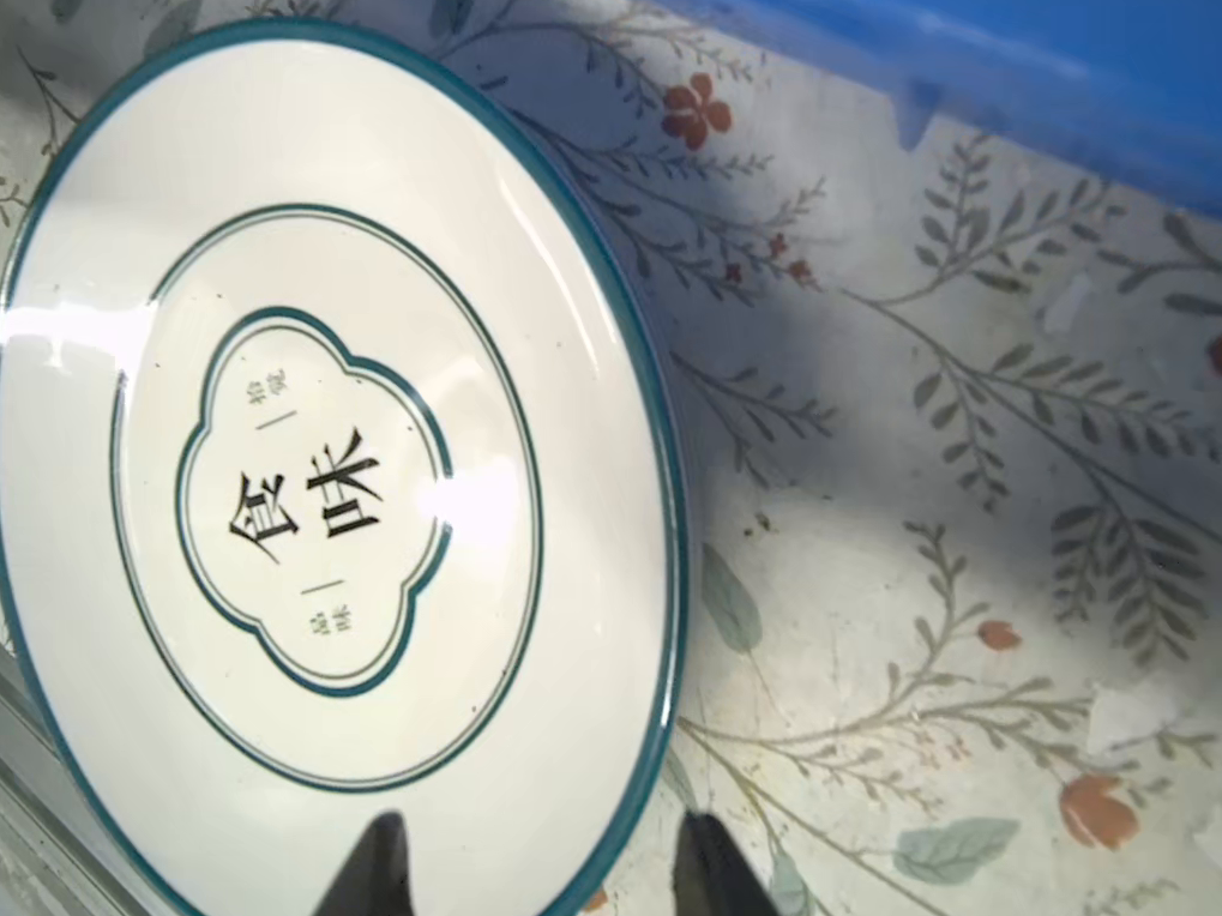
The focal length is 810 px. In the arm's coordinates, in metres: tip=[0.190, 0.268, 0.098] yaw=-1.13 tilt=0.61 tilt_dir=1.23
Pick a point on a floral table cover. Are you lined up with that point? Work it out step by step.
Floral table cover: at (1209, 751)
Spot straight below the gripper: (668, 699)
Error right in the image ≈ 0.083 m
Error up in the image ≈ -0.008 m
Image right, in the arm's axes = (cos(yaw), sin(yaw)) = (cos(-1.13), sin(-1.13)) = (0.427, -0.904)
Image up, in the arm's axes = (-sin(yaw), cos(yaw)) = (0.904, 0.427)
Move = error right * image right + error up * image up = 0.083 * (0.427, -0.904) + (-0.008) * (0.904, 0.427) = (0.028, -0.078) m
New position = tip + move = (0.190, 0.268) + (0.028, -0.078) = (0.218, 0.190) m
Length of the move = sqrt(0.028^2 + (-0.078)^2) = 0.083 m
Lined up (within 0.02 m)? 0.083 >= 0.02, so no
